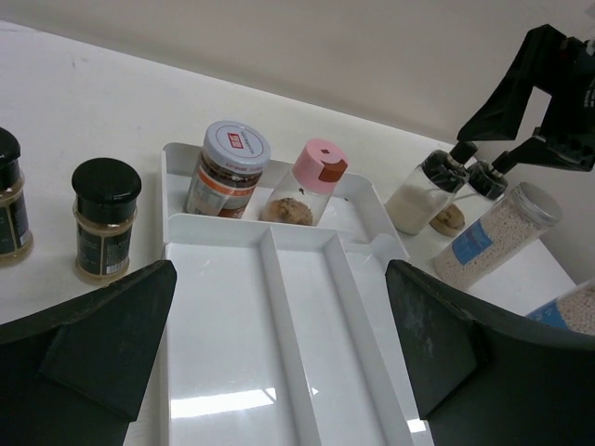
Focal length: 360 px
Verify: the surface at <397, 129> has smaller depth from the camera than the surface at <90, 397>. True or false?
false
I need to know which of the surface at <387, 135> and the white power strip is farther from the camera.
not in frame
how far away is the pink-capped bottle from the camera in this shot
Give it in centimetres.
35.0 centimeters
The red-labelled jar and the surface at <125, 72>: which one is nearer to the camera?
the red-labelled jar
